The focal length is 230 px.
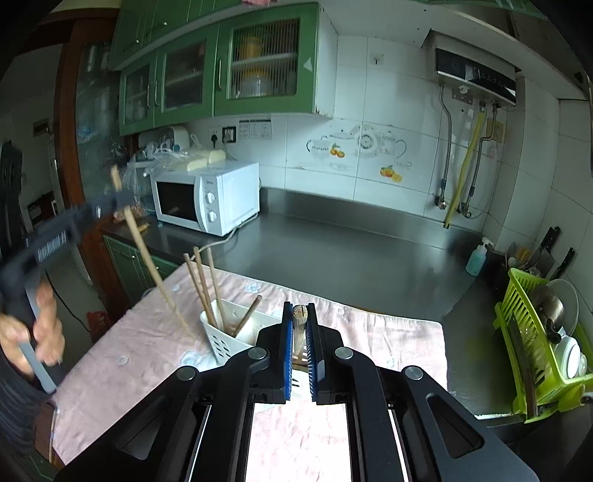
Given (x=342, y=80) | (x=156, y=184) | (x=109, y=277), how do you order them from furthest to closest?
(x=109, y=277), (x=156, y=184), (x=342, y=80)

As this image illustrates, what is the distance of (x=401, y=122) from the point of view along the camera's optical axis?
74.2cm

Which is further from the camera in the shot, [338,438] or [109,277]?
[109,277]

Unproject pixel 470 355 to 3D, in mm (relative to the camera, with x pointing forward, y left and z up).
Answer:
(421, -456, -269)

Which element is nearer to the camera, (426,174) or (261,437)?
(261,437)

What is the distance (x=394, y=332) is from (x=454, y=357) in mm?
186

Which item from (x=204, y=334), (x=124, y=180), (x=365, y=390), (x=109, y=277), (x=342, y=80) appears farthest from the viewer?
(x=109, y=277)

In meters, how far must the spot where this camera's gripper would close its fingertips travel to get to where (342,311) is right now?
0.451

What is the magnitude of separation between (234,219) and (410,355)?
0.782 metres

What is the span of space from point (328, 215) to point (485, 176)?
0.760 m

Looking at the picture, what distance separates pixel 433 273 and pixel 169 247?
3.322 ft

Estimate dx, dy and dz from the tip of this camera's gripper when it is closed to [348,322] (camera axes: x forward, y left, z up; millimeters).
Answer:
(389, -124, -130)

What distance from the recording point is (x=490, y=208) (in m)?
0.727

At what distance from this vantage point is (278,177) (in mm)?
1045

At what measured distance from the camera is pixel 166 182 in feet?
2.758

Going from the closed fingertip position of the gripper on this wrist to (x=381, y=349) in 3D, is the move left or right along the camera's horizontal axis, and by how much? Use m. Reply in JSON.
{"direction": "right", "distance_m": 0.191}

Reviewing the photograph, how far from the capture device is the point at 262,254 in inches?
30.76

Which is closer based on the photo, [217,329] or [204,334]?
[217,329]

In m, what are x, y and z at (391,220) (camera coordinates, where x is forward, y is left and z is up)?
(0.945, -0.423, 0.142)

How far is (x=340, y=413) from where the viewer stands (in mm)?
328

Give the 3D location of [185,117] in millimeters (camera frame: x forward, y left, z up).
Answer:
(704, 433, 530)

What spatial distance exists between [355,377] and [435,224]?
102.4 centimetres

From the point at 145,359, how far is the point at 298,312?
46.6cm

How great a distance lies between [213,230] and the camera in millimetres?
853

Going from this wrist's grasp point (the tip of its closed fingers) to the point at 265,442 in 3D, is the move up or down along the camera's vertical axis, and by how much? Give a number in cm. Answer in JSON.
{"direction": "down", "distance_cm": 27.5}

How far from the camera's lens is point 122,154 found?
40.16 inches

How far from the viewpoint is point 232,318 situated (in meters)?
0.376
